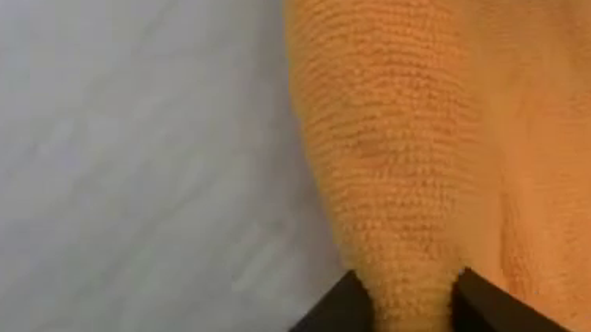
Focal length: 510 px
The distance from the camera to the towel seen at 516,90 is 0.136 meters.
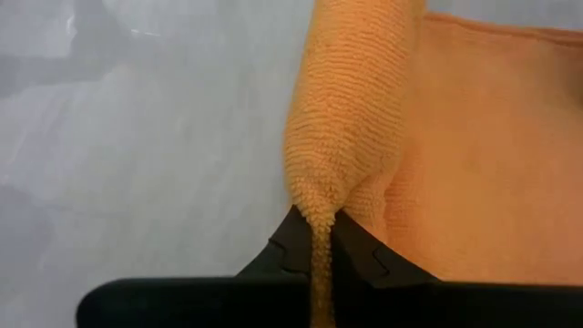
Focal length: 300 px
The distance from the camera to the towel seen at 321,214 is 0.092 meters.
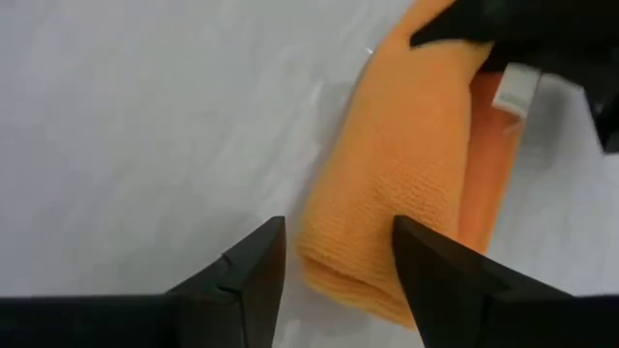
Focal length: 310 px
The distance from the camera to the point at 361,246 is 0.111 meters.
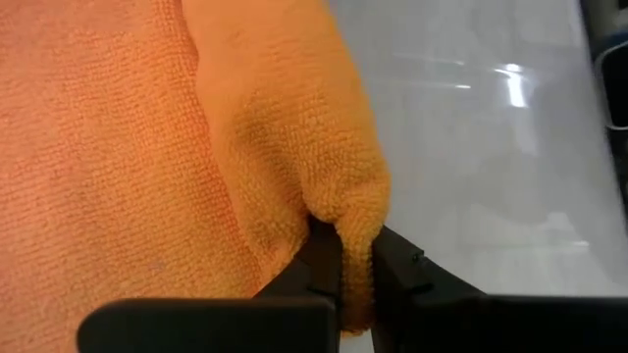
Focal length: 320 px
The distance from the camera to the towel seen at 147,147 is 0.101 meters.
